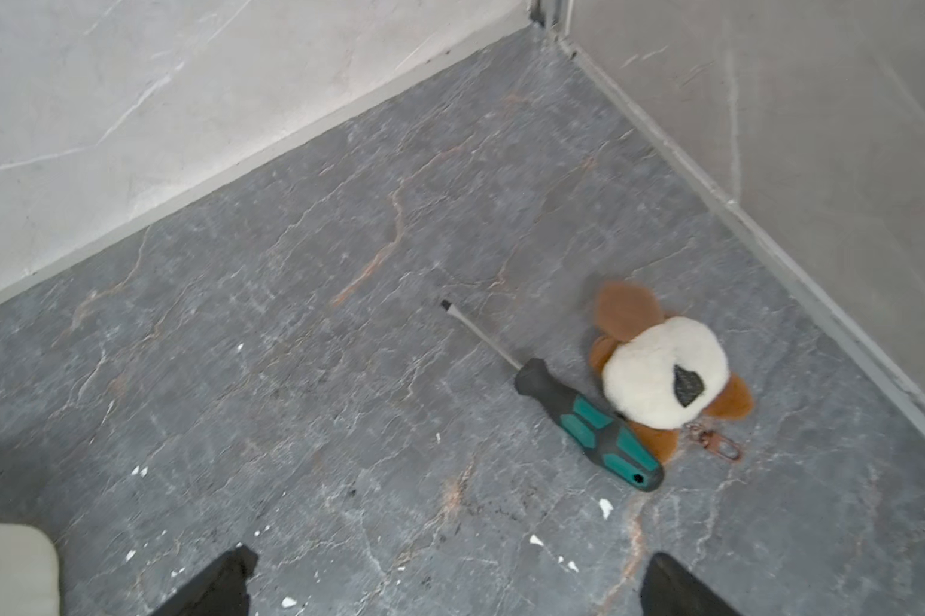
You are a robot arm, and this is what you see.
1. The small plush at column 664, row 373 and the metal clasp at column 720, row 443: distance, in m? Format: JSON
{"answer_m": 0.065}
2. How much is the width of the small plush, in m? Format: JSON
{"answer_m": 0.075}
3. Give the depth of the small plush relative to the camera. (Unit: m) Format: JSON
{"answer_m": 0.242}
